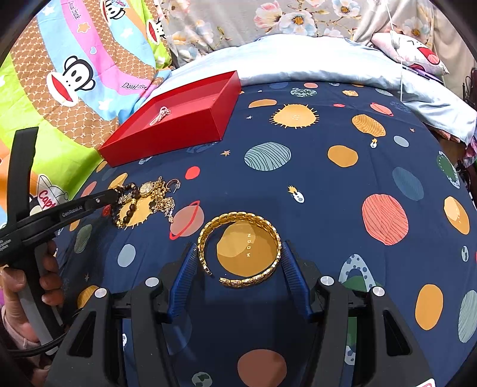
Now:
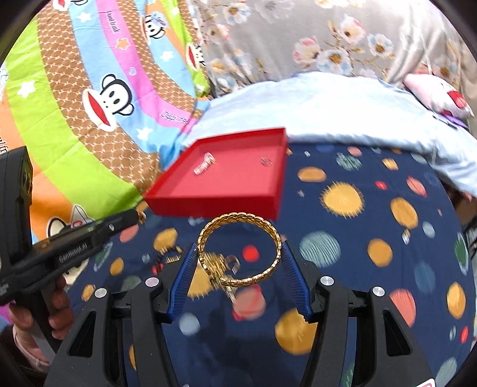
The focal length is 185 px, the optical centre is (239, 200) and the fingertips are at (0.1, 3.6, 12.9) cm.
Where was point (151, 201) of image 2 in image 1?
[105, 151]
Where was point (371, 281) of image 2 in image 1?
[335, 183]
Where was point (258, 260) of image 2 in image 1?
[198, 175]
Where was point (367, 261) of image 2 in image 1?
[328, 163]
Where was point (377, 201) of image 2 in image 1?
[334, 115]
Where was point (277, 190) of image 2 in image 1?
[219, 109]
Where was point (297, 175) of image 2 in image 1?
[247, 106]
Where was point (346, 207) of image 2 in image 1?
[297, 120]
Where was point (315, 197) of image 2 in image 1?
[264, 118]
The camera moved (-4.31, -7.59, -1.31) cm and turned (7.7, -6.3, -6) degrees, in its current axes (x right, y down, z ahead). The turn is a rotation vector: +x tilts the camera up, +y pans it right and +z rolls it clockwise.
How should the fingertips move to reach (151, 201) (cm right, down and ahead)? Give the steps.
Match in image 1: (105, 151)
Lens distortion: too large to triangulate
Depth ≈ 31.0 cm
Right of the camera ≈ -16.0 cm
Down from the camera ≈ 0.2 cm
From the fingertips = (right, down, depth) - fingertips = (-16.0, 0.2, 31.0) - (0.1, 3.6, 12.9) = (-16.1, -3.4, 18.1) cm
Would closing now pinch that exact spot? no
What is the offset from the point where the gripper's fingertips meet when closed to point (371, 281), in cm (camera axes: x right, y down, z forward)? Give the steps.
Match in image 1: (335, 183)
Lens distortion: too large to triangulate
Depth ≈ 15.1 cm
Right of the camera ≈ 14.5 cm
Down from the camera ≈ 8.9 cm
From the fingertips = (right, down, depth) - fingertips = (14.5, 8.9, 15.1) - (0.1, 3.6, 12.9) = (14.4, 5.3, 2.2) cm
Would closing now pinch that exact spot? no
